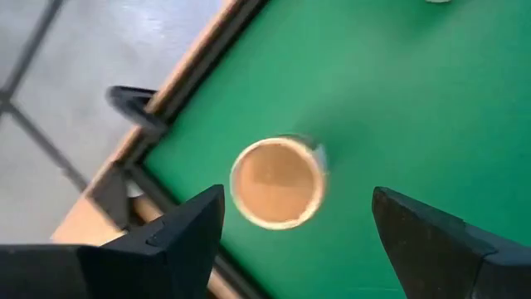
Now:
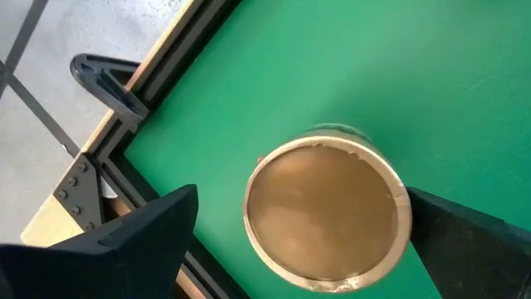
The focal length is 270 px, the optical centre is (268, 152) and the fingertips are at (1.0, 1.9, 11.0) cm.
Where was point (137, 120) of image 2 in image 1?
[157, 133]
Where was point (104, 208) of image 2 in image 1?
[129, 206]
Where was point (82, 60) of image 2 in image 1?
[117, 90]
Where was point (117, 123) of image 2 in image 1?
[140, 137]
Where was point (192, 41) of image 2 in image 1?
[203, 72]
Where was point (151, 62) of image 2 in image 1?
[168, 89]
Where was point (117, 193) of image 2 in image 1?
[140, 193]
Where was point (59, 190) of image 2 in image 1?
[91, 193]
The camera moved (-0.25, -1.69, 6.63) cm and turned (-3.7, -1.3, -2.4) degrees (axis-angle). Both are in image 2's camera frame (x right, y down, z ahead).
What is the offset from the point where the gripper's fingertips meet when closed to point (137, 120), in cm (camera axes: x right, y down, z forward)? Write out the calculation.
Match in image 1: (157, 133)
Lens distortion: small
Corrected for the turn = (157, 133) rotated by (3.7, 1.3, 2.4) degrees = (165, 111)
Shift in x = 165 - 137 = 28 px
Pixels from centre = 165 - 268 = -103 px
Depth = (focal length * move right - pixels from centre * move ahead) / shift = (270 * (-0.25) - (-103) * 6.63) / 28 = (-67.5 - (-682.89)) / 28 = 615.39 / 28 = 22.0 cm
Right of the camera ~ -10.8 cm
Down from the camera ~ -2.7 cm
From the fingertips = (right, down, depth) - fingertips = (-10.8, -2.7, 22.0) - (1.0, 1.9, 11.0) = (-11.8, -4.6, 11.0) cm
Is that point where the fingertips would close? no
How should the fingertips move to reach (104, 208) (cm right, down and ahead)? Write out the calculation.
Match in image 1: (129, 206)
Lens distortion: small
Corrected for the turn = (129, 206) rotated by (3.7, 1.3, 2.4) degrees = (136, 182)
Shift in x = 136 - 104 = 32 px
Pixels from centre = 136 - 268 = -132 px
Depth = (focal length * move right - pixels from centre * move ahead) / shift = (270 * (-0.25) - (-132) * 6.63) / 32 = (-67.5 - (-875.16)) / 32 = 807.66 / 32 = 25.2 cm
Right of the camera ~ -15.5 cm
Down from the camera ~ 5.3 cm
From the fingertips = (right, down, depth) - fingertips = (-15.5, 5.3, 25.2) - (1.0, 1.9, 11.0) = (-16.5, 3.4, 14.2) cm
Is that point where the fingertips would close? no
